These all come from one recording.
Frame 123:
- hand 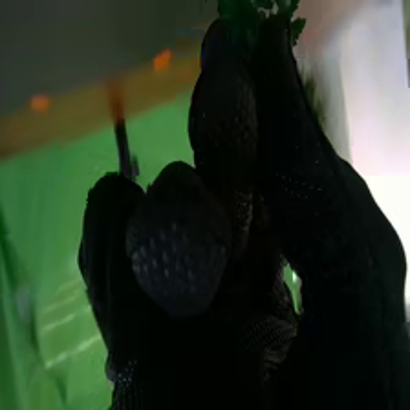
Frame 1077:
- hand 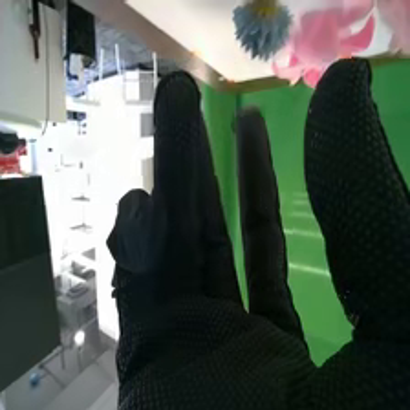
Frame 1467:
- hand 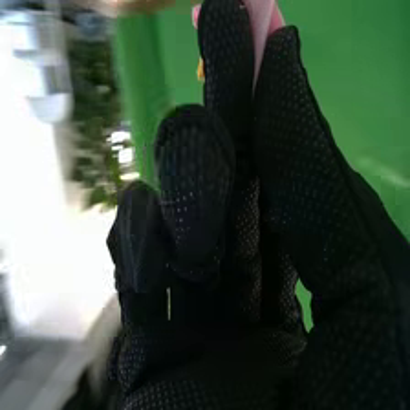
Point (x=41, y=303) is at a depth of 274 cm.
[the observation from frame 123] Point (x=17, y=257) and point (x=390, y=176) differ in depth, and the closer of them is point (x=17, y=257).
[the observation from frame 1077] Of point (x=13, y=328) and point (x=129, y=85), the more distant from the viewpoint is point (x=129, y=85).
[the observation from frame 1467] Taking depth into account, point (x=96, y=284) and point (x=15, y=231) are 102 cm apart.
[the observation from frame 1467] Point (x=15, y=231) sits 261 cm from the camera.
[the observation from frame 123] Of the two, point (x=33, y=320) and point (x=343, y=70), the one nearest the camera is point (x=33, y=320).
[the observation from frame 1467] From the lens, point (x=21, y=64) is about 224 cm away.
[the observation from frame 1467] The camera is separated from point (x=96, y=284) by 293 cm.
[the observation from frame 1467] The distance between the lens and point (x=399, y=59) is 96 cm.
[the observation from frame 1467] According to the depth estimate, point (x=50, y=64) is 223 cm from the camera.
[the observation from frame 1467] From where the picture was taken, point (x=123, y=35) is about 110 cm away.
